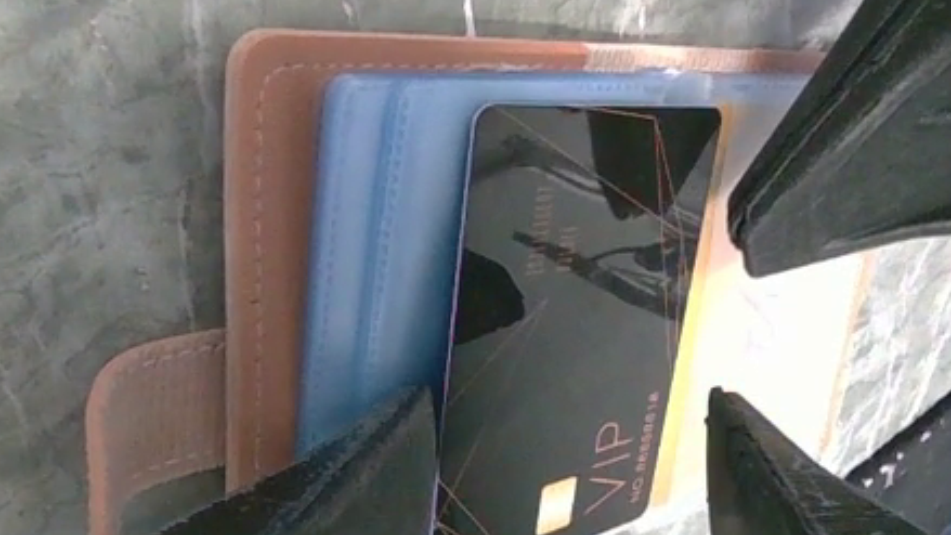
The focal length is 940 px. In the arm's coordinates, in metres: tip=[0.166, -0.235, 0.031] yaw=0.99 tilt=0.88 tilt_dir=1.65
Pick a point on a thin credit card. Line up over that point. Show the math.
Thin credit card: at (590, 180)
Going straight down, the gripper lands at: (524, 382)
Error right in the image ≈ 0.013 m
Error up in the image ≈ 0.033 m
Image right, in the arm's axes = (cos(yaw), sin(yaw)) = (cos(0.99), sin(0.99)) = (0.549, 0.836)
Image up, in the arm's axes = (-sin(yaw), cos(yaw)) = (-0.836, 0.549)
Move = error right × image right + error up × image up = 0.013 × (0.549, 0.836) + 0.033 × (-0.836, 0.549) = (-0.020, 0.029) m
Goal = tip + move = (0.166, -0.235) + (-0.020, 0.029) = (0.146, -0.206) m
Length of the move = √((-0.020)² + 0.029²) = 0.035 m
Already lined up (within 0.02 m)? 0.035 ≥ 0.02, so no
